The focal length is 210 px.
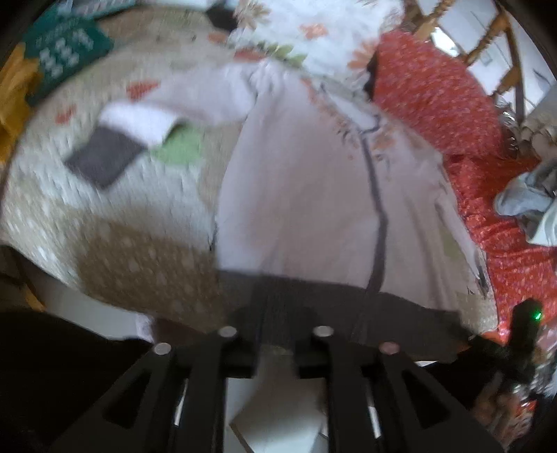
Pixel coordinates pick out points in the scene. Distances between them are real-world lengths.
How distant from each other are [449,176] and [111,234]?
0.94 meters

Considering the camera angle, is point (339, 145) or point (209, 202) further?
point (339, 145)

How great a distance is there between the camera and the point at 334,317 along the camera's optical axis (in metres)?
0.19

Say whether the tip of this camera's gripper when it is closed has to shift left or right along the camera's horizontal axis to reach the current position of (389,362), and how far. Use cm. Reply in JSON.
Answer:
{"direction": "right", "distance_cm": 4.0}

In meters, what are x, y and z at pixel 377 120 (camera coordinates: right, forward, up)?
(0.277, 0.476, 0.307)

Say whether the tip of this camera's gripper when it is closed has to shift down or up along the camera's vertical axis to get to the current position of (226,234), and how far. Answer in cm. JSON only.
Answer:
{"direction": "up", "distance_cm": 3.4}

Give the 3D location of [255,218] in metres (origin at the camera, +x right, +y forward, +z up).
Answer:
(-0.020, 0.205, 0.015)

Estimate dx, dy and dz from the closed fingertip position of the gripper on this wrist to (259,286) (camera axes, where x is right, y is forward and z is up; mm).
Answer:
(-14, 52, -11)

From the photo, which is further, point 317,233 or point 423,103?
point 423,103

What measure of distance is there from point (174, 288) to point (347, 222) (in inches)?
8.00

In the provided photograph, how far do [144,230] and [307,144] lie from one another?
0.809 feet

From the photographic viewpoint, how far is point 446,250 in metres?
0.36

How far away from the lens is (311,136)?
1.022 ft

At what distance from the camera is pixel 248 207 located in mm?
207

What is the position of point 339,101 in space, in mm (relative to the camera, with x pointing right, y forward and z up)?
(155, 435, 321)

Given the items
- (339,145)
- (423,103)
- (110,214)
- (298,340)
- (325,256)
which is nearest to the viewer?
(298,340)

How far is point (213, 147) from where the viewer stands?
0.719 feet

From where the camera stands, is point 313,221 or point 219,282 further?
point 313,221

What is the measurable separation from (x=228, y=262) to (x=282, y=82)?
0.41 m

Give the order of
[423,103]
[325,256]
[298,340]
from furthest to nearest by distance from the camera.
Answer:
[423,103], [325,256], [298,340]

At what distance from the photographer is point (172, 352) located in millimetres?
64

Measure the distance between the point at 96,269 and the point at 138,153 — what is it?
0.399 feet

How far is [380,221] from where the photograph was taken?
0.28m

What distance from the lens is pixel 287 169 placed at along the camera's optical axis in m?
0.25

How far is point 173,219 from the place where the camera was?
177mm

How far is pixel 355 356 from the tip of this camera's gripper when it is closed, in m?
0.07

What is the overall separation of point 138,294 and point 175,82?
1.020 ft
